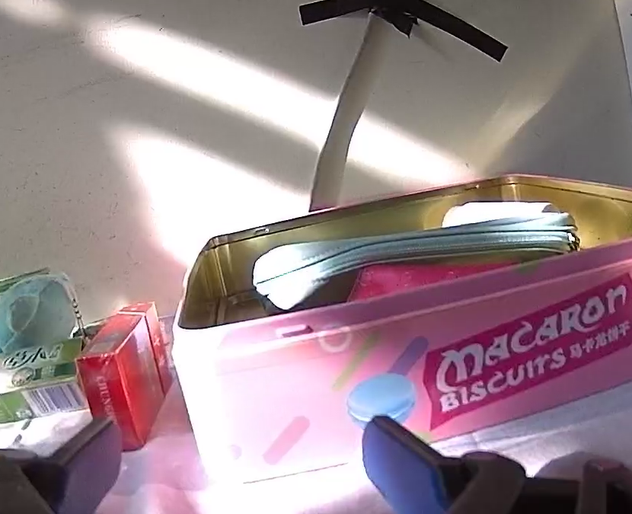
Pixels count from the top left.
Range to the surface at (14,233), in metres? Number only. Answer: 0.501
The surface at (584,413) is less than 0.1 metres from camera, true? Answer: no
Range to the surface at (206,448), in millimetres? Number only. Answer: 228
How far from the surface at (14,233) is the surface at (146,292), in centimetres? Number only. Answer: 14.8
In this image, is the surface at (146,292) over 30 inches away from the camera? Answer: no
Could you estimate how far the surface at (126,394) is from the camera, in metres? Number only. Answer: 0.264
